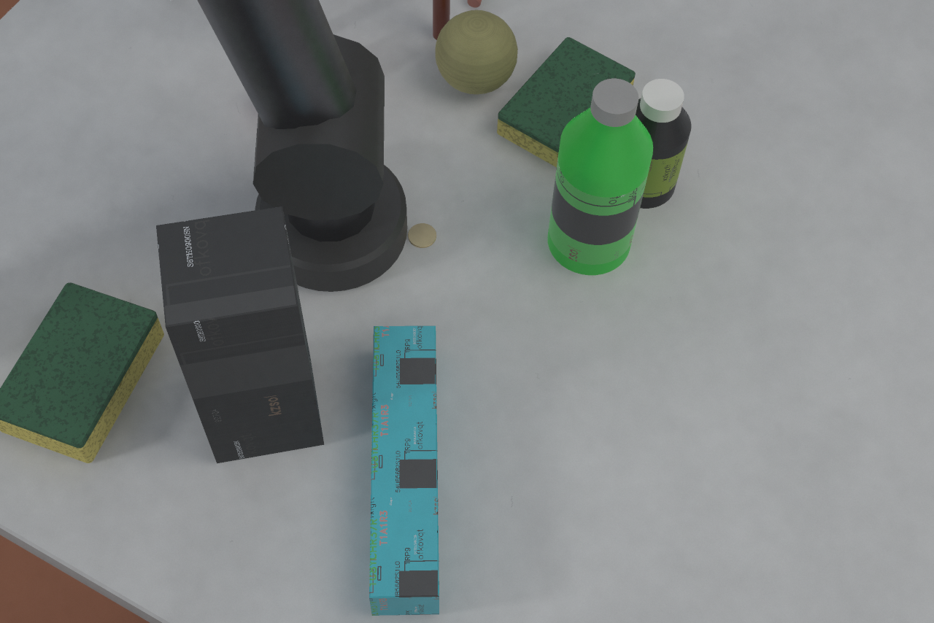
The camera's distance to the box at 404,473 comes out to 82 cm.
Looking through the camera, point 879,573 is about 83 cm away.
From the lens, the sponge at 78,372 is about 86 cm away.
